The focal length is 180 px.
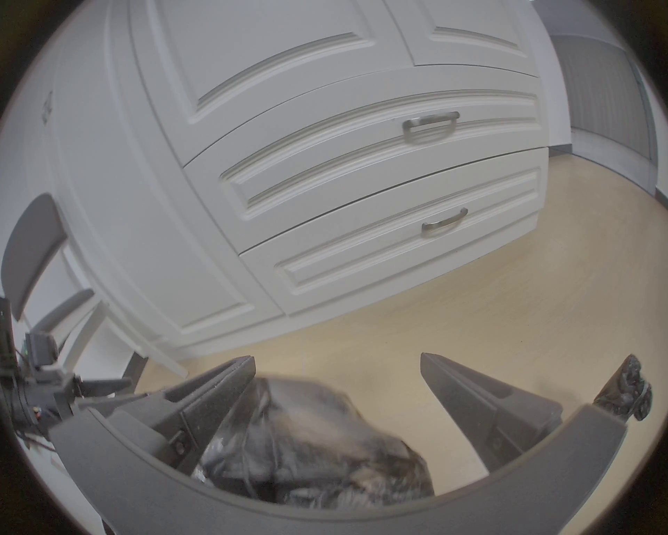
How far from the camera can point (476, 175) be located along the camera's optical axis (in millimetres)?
272

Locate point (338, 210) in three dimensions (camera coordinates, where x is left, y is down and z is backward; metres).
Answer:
(-0.007, -0.095, -0.293)

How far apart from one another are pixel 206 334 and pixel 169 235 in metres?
0.307

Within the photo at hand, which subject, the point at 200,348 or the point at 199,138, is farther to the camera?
the point at 200,348

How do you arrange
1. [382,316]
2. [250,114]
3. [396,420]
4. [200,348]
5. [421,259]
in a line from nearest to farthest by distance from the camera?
[250,114], [396,420], [421,259], [382,316], [200,348]

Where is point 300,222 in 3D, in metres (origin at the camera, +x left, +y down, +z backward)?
(0.057, -0.077, -0.297)

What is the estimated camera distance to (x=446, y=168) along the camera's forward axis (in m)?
0.264

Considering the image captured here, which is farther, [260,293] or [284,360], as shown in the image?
[284,360]

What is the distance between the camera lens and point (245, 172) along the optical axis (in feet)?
0.786

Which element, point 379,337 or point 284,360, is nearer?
point 379,337

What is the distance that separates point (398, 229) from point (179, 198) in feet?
1.313

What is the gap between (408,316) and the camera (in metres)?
0.382

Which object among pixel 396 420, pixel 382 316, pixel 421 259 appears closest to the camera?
pixel 396 420

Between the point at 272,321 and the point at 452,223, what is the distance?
0.480 metres

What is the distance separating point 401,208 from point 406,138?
118 millimetres

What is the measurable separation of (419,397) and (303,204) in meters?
0.381

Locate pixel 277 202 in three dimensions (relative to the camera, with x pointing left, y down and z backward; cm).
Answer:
(9.0, -10.5, -27.4)

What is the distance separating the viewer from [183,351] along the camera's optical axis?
0.498 meters

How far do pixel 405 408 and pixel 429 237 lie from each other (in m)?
0.327

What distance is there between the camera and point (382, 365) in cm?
32.4

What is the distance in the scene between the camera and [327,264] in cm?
35.0

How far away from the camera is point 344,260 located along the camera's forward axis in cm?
34.8

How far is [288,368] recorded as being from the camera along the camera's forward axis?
394mm
